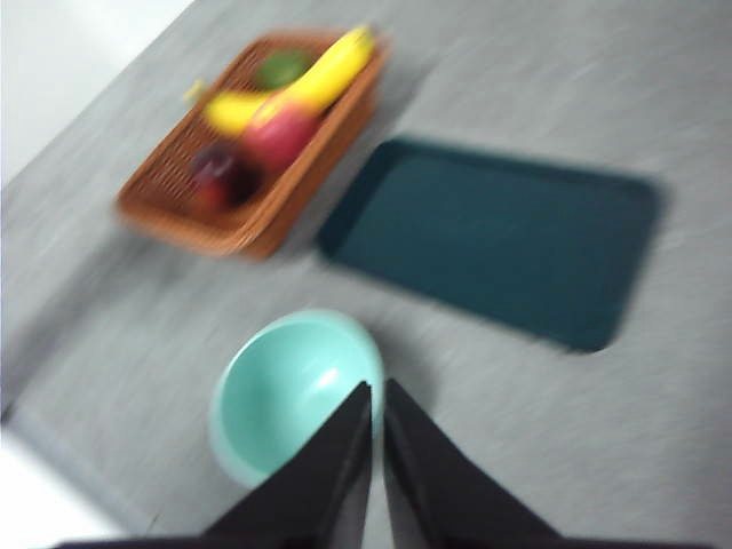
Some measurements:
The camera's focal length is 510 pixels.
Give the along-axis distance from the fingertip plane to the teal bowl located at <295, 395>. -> 23.5cm or so.
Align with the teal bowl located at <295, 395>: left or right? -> Easy: left.
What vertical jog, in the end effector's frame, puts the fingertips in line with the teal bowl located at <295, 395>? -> Move the gripper 16.1cm down.
